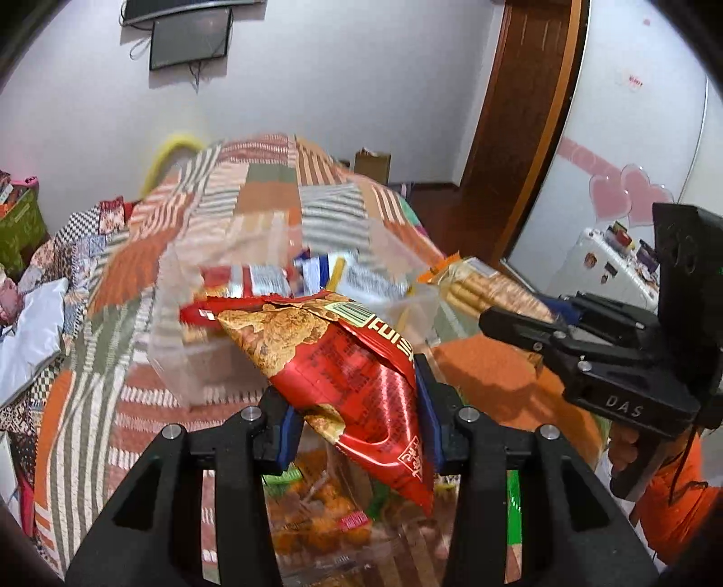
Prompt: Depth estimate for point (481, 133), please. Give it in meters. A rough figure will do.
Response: 1.85m

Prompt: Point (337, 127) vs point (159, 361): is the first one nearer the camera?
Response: no

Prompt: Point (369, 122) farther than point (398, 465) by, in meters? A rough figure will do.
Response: 1.48m

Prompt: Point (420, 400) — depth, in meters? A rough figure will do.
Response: 0.09m

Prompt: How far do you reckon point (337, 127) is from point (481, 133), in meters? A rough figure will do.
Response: 1.21m

